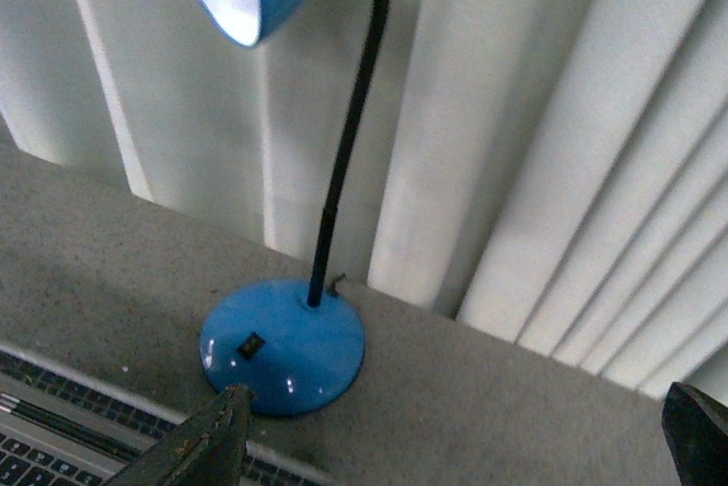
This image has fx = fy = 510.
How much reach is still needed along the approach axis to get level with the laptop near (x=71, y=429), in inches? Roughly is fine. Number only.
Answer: 7
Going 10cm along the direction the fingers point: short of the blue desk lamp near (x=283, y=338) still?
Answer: Yes
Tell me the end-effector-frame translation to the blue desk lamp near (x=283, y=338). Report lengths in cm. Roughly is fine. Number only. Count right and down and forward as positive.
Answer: (-11, 18, 27)
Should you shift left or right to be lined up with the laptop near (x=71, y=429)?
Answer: left
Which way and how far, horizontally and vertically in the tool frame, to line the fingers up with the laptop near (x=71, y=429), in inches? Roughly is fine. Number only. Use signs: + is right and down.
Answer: (-10, 8)
